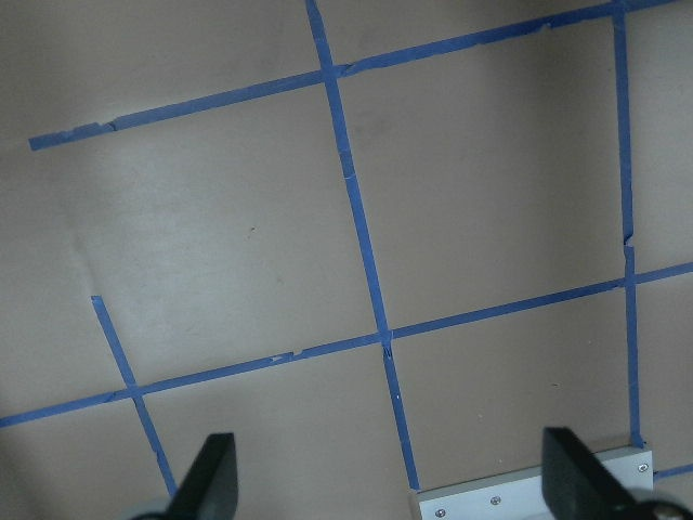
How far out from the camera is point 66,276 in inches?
17.47

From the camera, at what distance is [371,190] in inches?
17.07

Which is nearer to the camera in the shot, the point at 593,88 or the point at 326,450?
the point at 593,88

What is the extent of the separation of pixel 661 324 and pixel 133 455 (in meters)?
0.538

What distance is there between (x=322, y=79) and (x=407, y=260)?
17.1 centimetres

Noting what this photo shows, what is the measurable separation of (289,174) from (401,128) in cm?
10.1

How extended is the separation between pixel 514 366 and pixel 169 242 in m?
0.346

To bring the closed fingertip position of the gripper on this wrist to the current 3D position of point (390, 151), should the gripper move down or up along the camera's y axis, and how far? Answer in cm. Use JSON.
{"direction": "up", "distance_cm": 14.9}

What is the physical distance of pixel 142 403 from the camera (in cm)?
48.6

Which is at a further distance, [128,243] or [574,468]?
[128,243]

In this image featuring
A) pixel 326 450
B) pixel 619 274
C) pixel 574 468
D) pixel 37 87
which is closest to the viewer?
pixel 574 468

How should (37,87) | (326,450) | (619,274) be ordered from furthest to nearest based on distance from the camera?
(326,450), (619,274), (37,87)

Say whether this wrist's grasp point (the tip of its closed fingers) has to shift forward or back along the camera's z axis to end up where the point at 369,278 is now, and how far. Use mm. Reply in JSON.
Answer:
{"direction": "forward", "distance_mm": 299}

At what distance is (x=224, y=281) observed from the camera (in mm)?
452

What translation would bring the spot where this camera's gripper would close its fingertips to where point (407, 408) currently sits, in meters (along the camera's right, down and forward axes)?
(0.047, 0.091, 0.344)

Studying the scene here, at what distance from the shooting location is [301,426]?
50.4 cm

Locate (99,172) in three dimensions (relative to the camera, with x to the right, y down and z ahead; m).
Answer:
(-0.207, -0.072, 0.417)

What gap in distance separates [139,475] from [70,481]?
0.070 m

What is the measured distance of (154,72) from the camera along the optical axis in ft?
1.296

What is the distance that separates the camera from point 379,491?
1.755ft

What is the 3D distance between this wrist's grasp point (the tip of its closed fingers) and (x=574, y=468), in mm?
57

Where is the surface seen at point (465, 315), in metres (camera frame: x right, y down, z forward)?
(0.110, 0.053, 0.475)

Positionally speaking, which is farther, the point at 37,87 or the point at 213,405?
the point at 213,405

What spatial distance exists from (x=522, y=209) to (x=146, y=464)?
0.442 m

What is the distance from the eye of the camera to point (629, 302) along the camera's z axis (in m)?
0.481

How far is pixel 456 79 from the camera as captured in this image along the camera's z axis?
409 mm

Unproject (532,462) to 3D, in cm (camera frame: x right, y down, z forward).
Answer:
(19.4, 21.4, 53.4)
